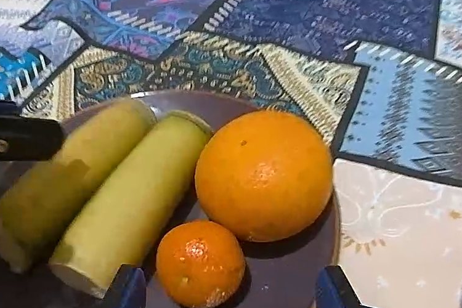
Would taping a card over the left half of the image leave the blue patchwork-patterned cloth at (398, 40) mostly uncovered?

yes

If the camera panned left, would the blue patchwork-patterned cloth at (398, 40)'s distance from the centre of the view grow?

yes

